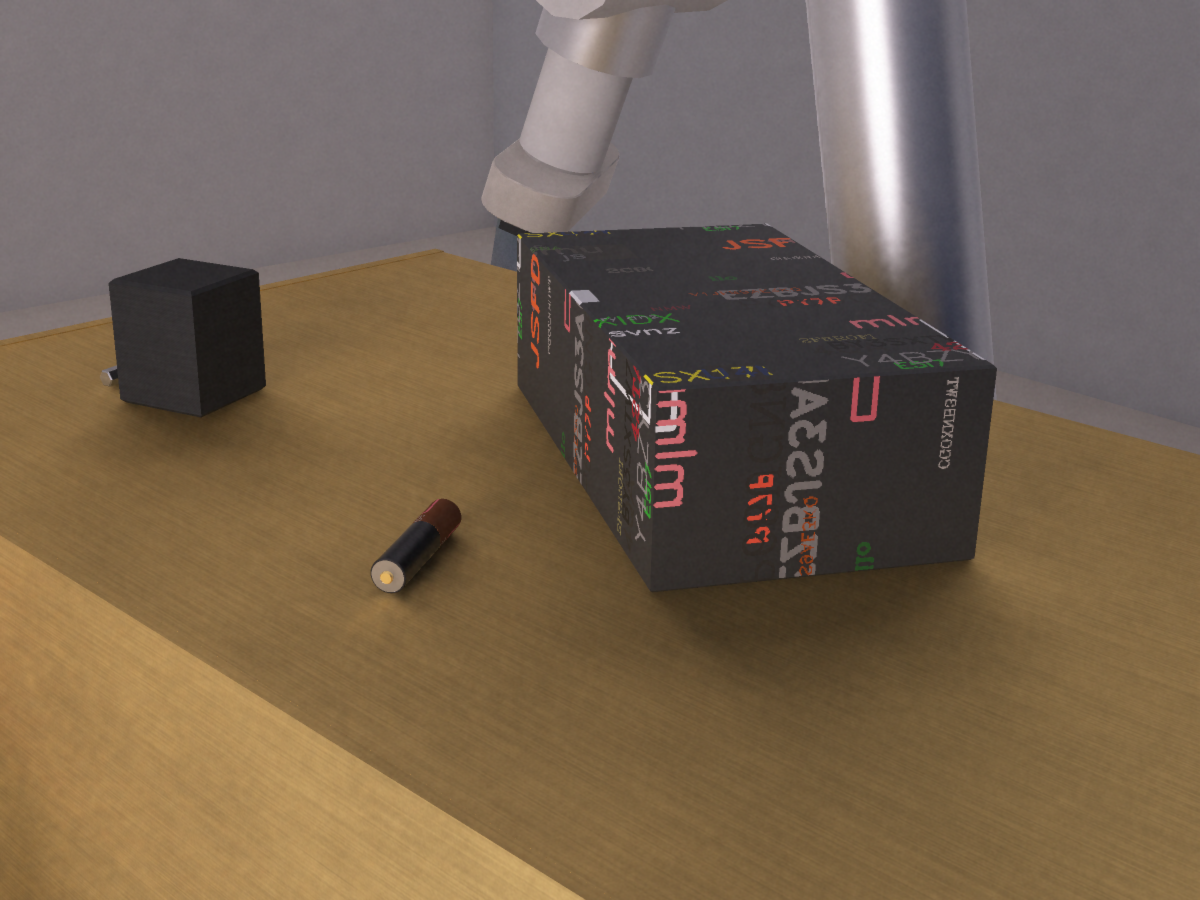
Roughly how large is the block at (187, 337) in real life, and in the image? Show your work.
Physical size ≈ 5.2 cm
Opposite edges: (115, 342), (262, 332)
Size in the image = √((262 - 115)² + (342 - 332)²) = 147 px
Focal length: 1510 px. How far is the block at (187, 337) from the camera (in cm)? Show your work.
Depth = focal length · physical size / size in the image = 1510 · 5.2 / 147 = 53.4 cm
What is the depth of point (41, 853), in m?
0.486
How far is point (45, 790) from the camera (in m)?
0.470
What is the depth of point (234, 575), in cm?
42.2
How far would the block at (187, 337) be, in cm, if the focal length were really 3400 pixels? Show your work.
Depth = focal length · physical size / size in the image = 3400 · 5.2 / 147 = 120.3 cm
